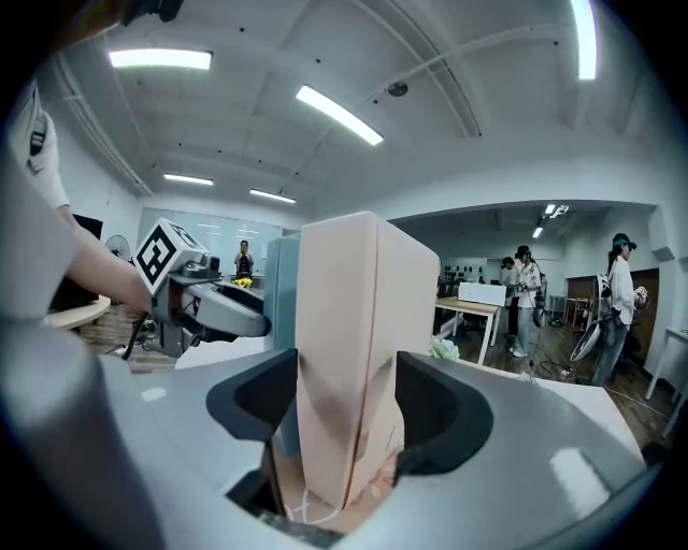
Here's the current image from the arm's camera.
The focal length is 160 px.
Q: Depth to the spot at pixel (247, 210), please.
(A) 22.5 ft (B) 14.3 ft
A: (B)
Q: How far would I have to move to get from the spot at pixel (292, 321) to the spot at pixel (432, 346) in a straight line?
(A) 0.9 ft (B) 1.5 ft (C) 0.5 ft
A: (B)
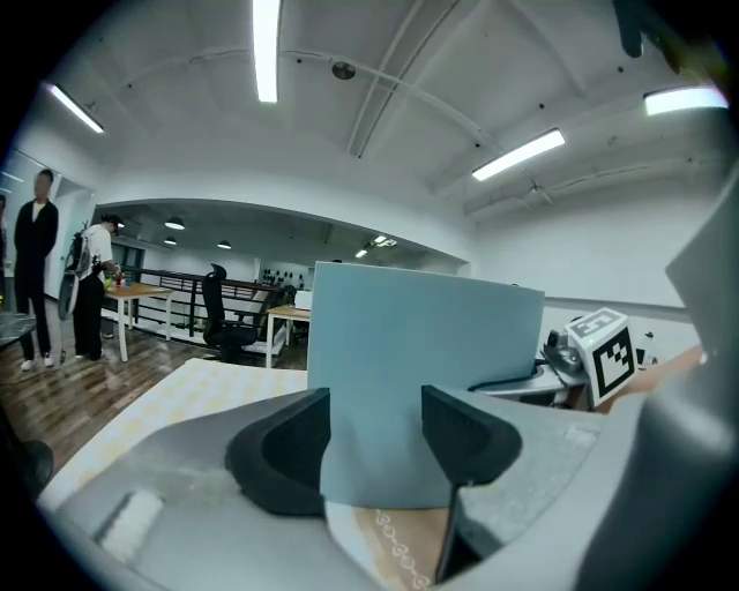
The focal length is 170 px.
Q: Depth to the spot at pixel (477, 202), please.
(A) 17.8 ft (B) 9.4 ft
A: (B)
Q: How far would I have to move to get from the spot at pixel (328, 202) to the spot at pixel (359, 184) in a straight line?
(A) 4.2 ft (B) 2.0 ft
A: (B)
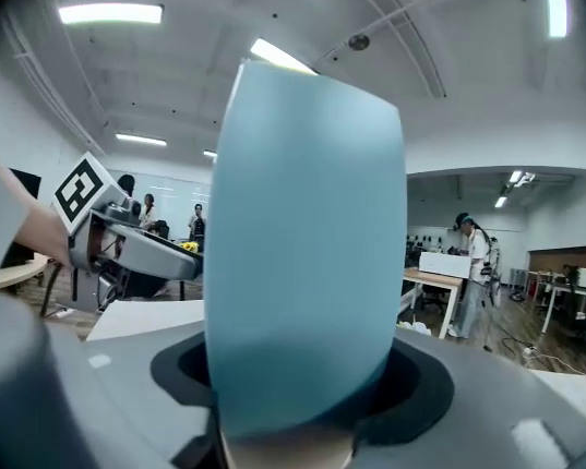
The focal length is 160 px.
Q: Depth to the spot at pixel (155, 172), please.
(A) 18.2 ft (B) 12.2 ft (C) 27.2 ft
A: (B)
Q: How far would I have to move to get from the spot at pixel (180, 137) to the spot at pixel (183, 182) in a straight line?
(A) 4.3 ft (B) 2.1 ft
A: (A)
